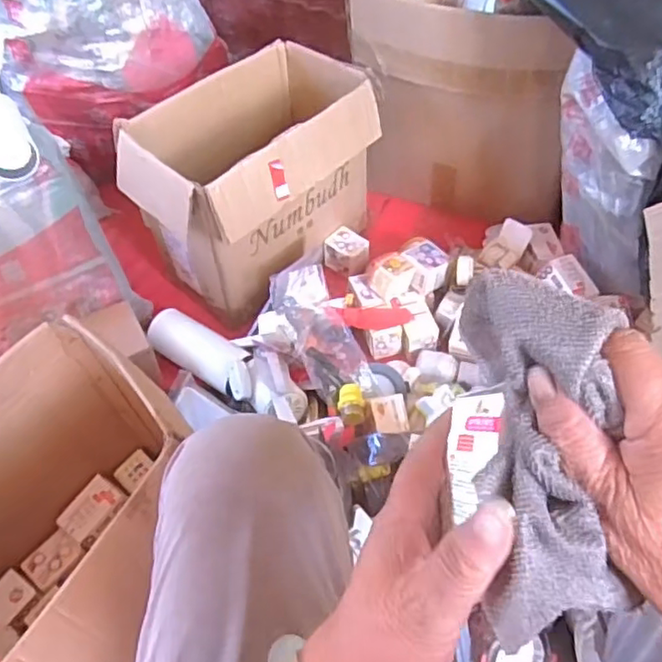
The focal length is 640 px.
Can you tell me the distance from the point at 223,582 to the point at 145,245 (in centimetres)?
101.8

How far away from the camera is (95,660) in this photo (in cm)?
51.7

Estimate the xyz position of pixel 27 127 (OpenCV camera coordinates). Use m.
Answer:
(-0.503, -0.337, 1.052)

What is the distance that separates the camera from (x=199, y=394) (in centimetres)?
98.6

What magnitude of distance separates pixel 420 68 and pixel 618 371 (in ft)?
3.054

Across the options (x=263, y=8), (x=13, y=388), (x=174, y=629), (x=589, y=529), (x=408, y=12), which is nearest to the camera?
(x=589, y=529)

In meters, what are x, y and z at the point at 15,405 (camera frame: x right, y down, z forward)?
(-0.348, 0.082, 0.700)

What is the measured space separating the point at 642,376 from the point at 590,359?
1.9 centimetres

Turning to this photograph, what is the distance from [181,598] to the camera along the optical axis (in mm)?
414

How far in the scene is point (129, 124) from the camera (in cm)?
96.9

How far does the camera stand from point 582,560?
24.8 cm

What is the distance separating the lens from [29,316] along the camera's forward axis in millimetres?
1006

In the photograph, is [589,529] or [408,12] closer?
[589,529]

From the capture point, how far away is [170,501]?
0.452 m

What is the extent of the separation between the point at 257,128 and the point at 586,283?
64.2cm

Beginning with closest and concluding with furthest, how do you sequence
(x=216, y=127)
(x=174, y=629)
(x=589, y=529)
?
1. (x=589, y=529)
2. (x=174, y=629)
3. (x=216, y=127)

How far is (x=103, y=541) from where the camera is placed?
520mm

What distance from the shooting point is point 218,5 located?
156.1 cm

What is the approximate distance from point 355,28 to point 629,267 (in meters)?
0.585

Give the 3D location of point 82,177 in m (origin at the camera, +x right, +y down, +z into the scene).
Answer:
(-0.513, -0.317, 1.312)

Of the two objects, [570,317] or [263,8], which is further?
[263,8]

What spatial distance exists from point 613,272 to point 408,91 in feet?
1.514

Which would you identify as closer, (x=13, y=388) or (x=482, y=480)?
(x=482, y=480)
